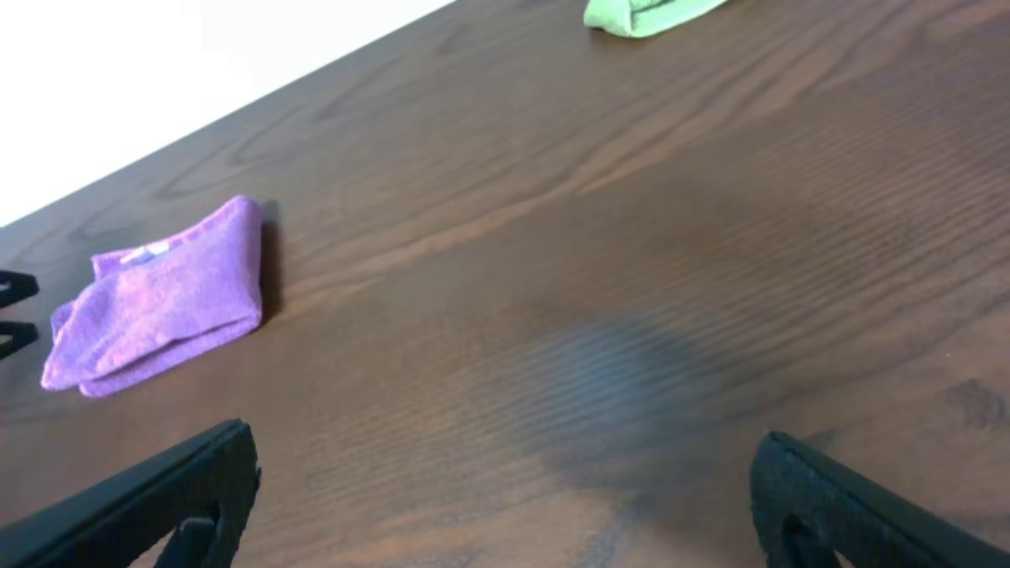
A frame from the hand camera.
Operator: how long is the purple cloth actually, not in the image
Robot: Approximately 15.2 cm.
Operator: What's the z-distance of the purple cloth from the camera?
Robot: Somewhere near 35.0 cm.
